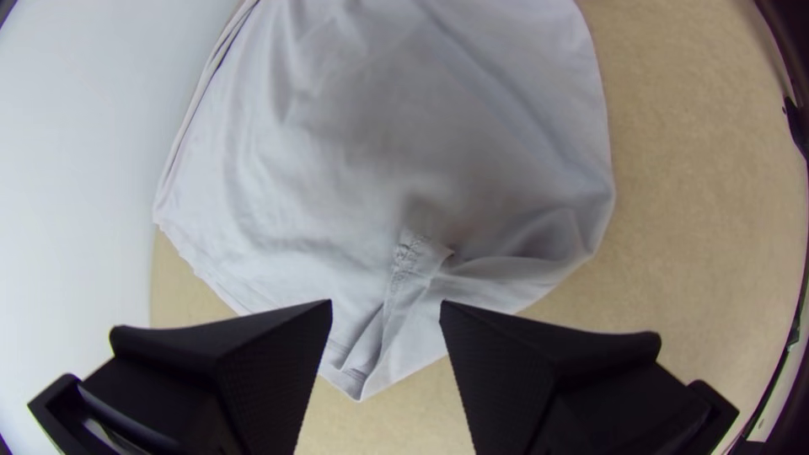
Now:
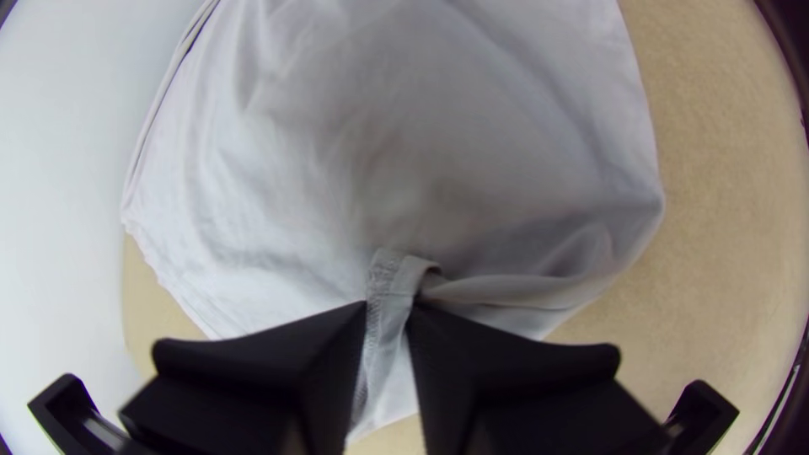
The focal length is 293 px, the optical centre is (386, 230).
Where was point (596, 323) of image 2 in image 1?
[566, 286]
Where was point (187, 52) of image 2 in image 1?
[218, 67]
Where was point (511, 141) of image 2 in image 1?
[493, 146]
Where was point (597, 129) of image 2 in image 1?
[562, 132]
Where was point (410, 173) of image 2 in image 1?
[418, 172]
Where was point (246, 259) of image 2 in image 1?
[284, 245]
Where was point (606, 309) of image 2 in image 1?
[574, 274]
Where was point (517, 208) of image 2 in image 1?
[498, 196]
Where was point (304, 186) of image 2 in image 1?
[335, 184]
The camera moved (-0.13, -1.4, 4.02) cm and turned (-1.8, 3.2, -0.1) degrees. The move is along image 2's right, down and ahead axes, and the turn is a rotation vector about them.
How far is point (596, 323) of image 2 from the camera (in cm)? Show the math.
Match in image 1: (566, 286)
Lens distortion: too large to triangulate
Estimated depth ≈ 9.3 cm
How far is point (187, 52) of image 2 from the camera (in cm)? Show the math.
Match in image 1: (218, 67)
Lens distortion: too large to triangulate
Estimated depth ≈ 25.5 cm
